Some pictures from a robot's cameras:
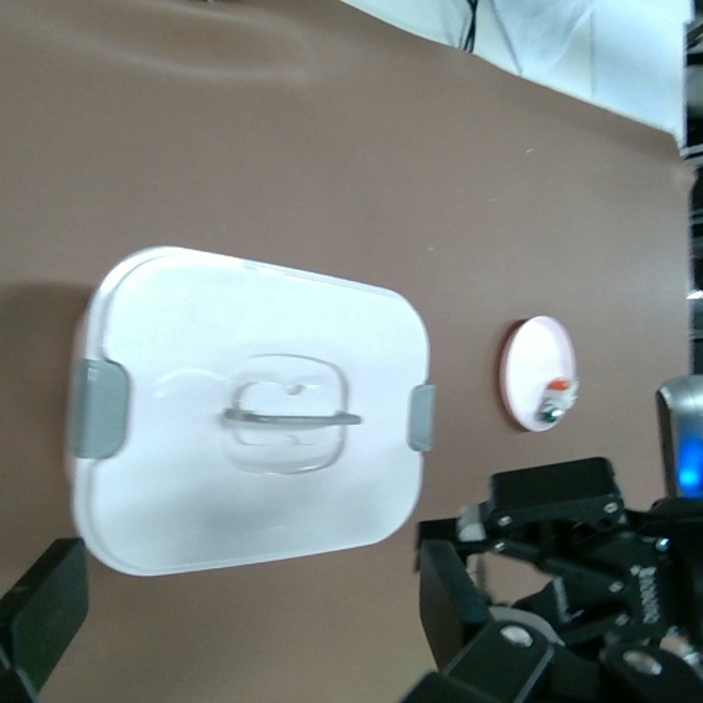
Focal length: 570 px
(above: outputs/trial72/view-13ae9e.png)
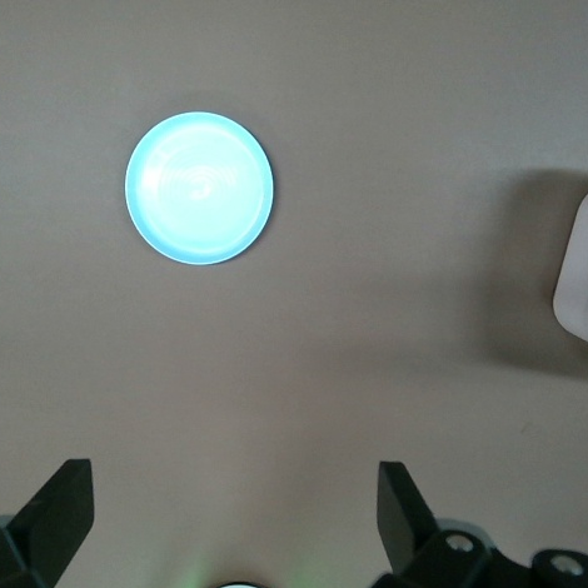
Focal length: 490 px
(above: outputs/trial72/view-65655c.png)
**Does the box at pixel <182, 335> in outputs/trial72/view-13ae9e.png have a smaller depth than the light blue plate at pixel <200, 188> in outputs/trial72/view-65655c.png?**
Yes.

